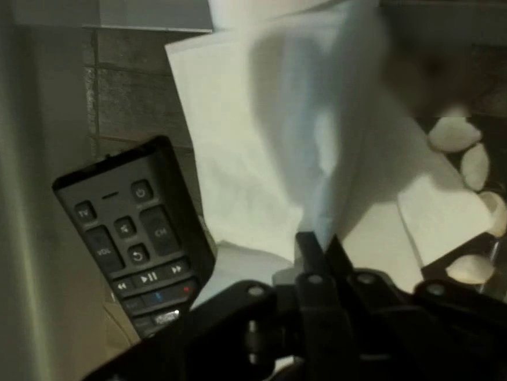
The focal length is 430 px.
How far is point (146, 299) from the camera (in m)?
0.186
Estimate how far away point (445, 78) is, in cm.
18.1
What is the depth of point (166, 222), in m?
0.174
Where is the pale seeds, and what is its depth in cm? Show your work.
Pixel: (475, 167)
Edge pixels: (474, 145), (474, 191)
Size in the image = 191 - 145 = 46 px
Real size ≈ 2.1 cm
Depth = focal length * real size / size in the image = 430 * 2.1 / 46 = 19.6 cm
